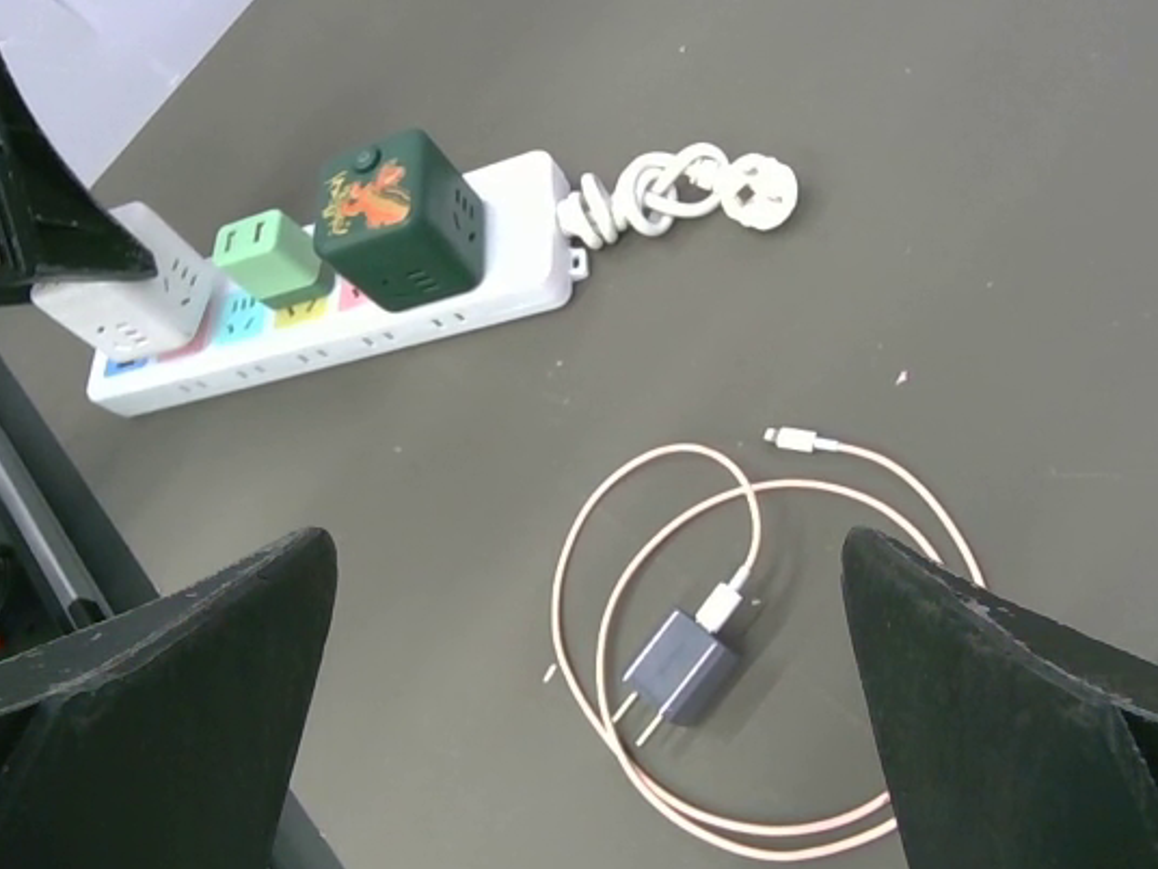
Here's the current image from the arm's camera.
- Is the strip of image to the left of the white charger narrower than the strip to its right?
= yes
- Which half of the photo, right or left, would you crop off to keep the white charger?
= right
